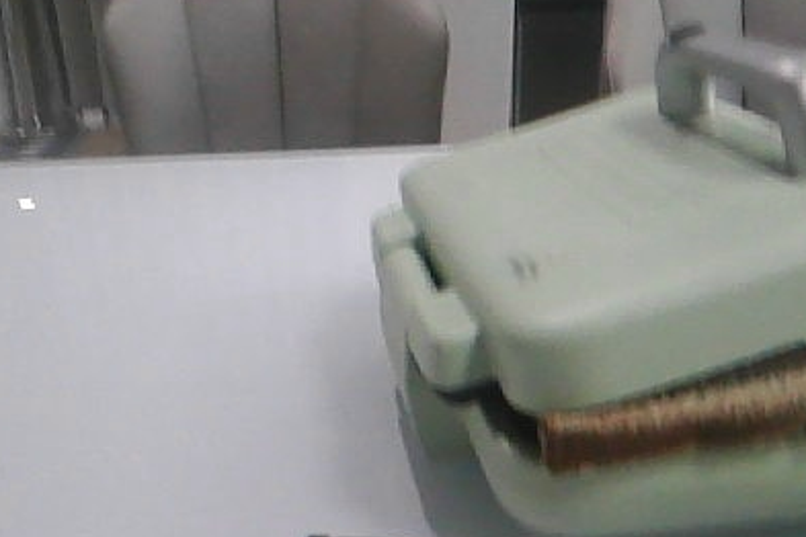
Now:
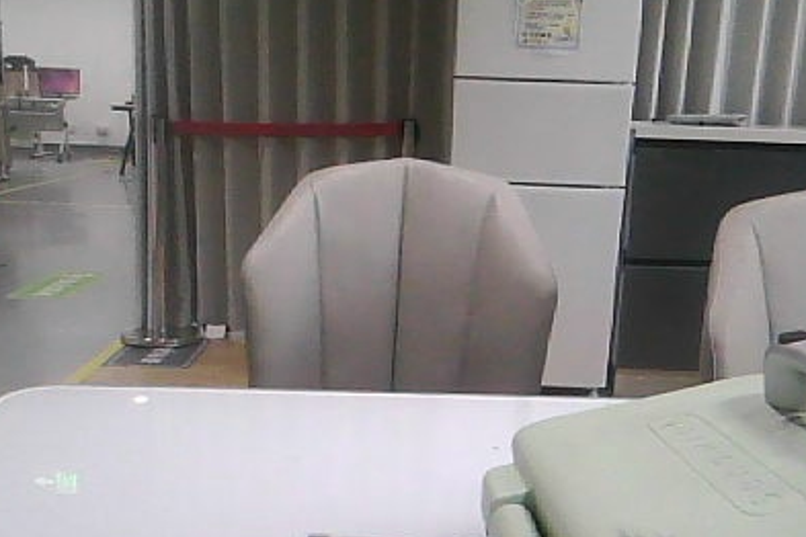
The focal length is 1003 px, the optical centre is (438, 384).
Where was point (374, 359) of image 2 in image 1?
[261, 126]
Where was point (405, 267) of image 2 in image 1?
[283, 20]
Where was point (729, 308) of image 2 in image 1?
[627, 39]
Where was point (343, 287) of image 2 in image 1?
[218, 48]
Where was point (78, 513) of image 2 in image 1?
out of view
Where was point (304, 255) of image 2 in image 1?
[169, 12]
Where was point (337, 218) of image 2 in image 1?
out of view
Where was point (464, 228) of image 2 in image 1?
out of view
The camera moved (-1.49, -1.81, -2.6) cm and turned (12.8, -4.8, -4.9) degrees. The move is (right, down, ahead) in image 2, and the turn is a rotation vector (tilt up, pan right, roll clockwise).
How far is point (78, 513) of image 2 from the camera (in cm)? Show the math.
Same point in image 1: out of view, so can't triangulate
Estimated depth ≈ 66.3 cm
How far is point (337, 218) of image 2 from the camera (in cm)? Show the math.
Same point in image 1: out of view, so can't triangulate
Estimated depth ≈ 163.5 cm
